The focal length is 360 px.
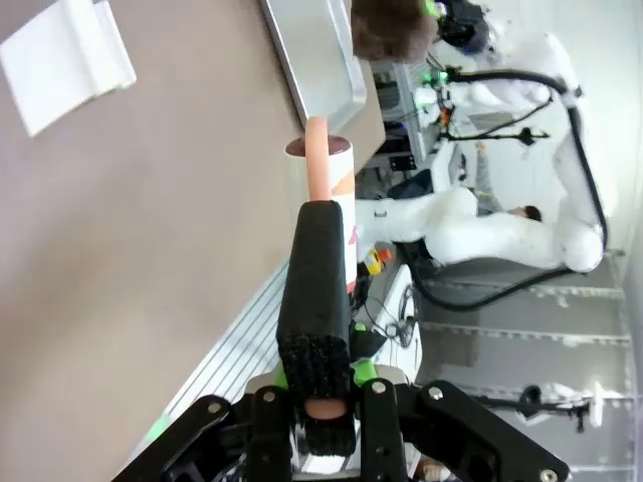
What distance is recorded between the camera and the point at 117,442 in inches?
13.52

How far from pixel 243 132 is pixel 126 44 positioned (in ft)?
0.747

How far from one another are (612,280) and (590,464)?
222.8 centimetres

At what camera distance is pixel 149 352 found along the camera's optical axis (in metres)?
0.393

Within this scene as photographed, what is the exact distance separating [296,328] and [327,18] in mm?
829

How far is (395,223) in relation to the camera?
3.055 ft

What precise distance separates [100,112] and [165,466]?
37.6 centimetres

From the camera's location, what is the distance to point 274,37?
0.545 metres

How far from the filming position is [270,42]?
21.61 inches

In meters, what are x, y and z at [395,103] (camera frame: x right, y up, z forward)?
(0.403, 0.937, 2.019)

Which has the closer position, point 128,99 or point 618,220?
point 128,99

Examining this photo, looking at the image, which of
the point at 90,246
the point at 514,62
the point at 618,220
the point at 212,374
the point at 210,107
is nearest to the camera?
the point at 90,246

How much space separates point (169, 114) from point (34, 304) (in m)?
0.271

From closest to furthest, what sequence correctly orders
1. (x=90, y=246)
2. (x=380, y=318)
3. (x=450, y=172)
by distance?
(x=90, y=246) → (x=380, y=318) → (x=450, y=172)

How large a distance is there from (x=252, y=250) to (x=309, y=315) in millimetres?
467

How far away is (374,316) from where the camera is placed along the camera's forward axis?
1.179 m

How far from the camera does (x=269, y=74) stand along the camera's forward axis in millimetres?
556

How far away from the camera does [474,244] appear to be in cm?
80.7

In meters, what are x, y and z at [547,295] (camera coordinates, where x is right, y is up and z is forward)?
(2.352, -0.386, 3.408)

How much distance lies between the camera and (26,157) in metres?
0.247

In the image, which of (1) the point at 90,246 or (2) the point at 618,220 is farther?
(2) the point at 618,220

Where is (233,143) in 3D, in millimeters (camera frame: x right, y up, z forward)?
(-138, 170, 499)

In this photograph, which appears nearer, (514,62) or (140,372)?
(140,372)
